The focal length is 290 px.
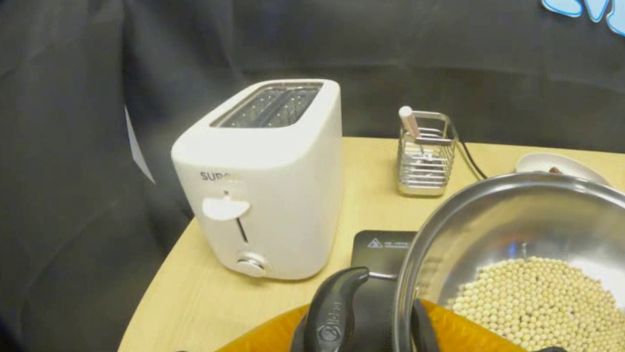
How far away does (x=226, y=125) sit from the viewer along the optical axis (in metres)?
0.24

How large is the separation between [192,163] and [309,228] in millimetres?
117

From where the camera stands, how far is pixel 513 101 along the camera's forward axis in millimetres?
487

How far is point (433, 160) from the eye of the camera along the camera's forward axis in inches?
15.64

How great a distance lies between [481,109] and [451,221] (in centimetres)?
48.0

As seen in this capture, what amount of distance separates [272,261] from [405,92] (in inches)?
17.94

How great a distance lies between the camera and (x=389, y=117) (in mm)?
572

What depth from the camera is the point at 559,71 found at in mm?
410

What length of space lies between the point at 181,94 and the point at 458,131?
2.125 feet

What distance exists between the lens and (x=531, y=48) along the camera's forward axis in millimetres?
406

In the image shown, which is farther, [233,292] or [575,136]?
[575,136]

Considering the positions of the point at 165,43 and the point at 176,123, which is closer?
the point at 165,43

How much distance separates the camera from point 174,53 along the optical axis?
21.33 inches

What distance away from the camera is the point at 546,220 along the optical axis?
0.625 ft

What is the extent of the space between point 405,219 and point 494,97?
0.39 m

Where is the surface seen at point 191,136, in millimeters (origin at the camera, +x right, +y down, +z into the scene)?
(-104, -35, 223)

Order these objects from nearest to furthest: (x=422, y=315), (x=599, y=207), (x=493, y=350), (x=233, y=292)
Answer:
(x=493, y=350)
(x=422, y=315)
(x=599, y=207)
(x=233, y=292)

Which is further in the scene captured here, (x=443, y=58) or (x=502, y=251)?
(x=443, y=58)

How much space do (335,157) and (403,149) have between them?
0.12 m

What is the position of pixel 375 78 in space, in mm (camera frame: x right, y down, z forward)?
(121, -223, 527)

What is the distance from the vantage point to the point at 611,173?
36.9 centimetres

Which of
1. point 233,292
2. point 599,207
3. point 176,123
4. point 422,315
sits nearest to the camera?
point 422,315

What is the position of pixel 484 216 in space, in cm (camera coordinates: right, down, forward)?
(13.5, 3.9, 19.3)
